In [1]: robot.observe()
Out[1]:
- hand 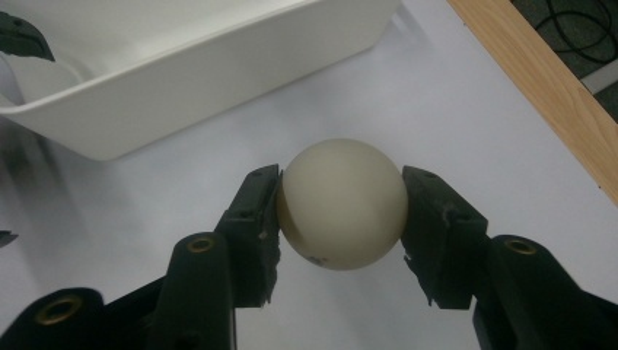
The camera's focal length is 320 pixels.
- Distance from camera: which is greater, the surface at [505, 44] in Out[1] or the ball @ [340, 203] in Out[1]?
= surface at [505, 44] in Out[1]
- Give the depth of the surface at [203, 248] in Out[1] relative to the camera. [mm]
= 70
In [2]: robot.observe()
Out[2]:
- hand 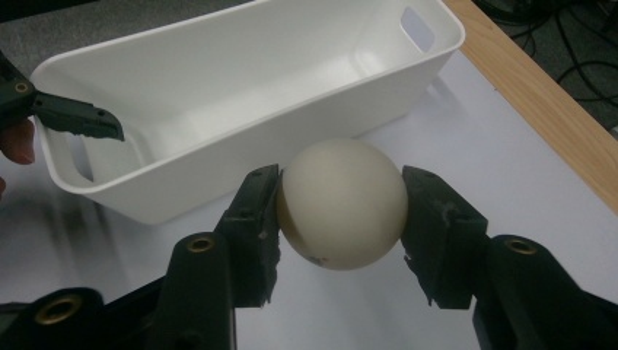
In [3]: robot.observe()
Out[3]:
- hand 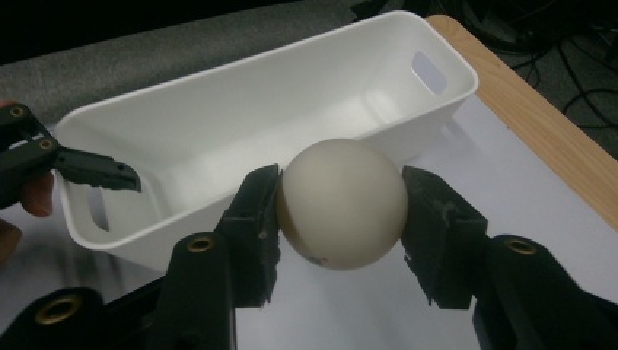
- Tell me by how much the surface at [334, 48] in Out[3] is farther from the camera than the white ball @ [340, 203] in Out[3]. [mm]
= 177
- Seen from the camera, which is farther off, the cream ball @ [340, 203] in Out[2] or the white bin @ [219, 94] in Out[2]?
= white bin
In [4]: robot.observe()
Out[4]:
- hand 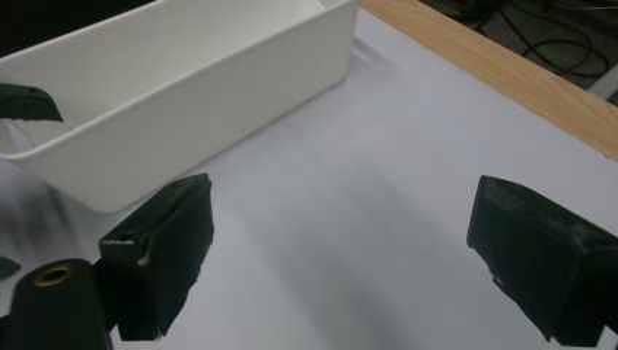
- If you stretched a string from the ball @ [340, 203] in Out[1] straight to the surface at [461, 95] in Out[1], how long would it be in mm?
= 263
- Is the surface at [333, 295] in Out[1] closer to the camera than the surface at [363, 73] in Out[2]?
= yes
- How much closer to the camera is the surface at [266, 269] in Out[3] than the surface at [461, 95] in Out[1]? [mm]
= 218
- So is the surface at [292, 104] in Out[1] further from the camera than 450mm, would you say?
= no
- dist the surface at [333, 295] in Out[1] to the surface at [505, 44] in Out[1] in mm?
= 329
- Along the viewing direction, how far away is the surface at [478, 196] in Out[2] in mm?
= 281
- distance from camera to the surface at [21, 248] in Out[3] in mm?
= 249
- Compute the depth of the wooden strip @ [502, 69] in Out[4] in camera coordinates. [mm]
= 365
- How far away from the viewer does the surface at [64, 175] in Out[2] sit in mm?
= 165
